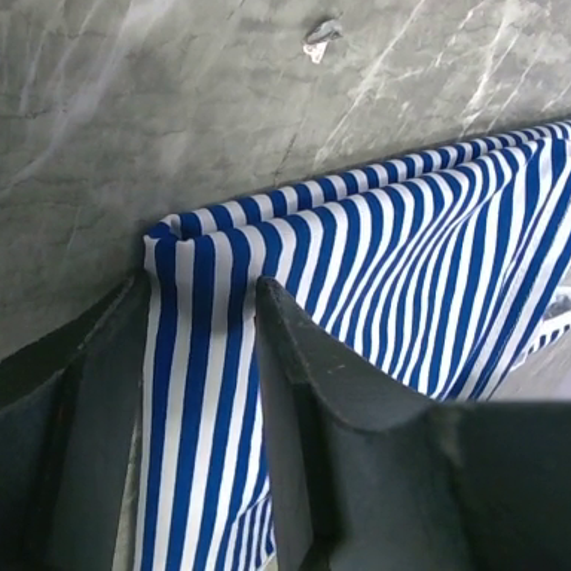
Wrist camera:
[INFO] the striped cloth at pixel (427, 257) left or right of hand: right
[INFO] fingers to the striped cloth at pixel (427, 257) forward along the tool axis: 47 millimeters
